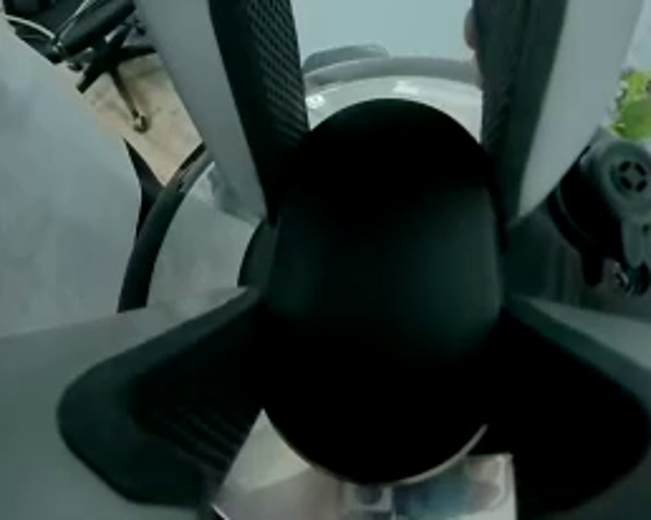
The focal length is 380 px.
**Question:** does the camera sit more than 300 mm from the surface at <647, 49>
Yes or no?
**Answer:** yes

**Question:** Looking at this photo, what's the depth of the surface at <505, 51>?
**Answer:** 7.1 cm

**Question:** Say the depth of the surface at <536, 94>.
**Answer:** 6.6 cm

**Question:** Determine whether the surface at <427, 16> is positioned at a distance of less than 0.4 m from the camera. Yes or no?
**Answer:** no

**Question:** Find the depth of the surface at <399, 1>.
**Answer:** 61.2 cm

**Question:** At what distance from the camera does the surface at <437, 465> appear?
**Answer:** 9.8 cm

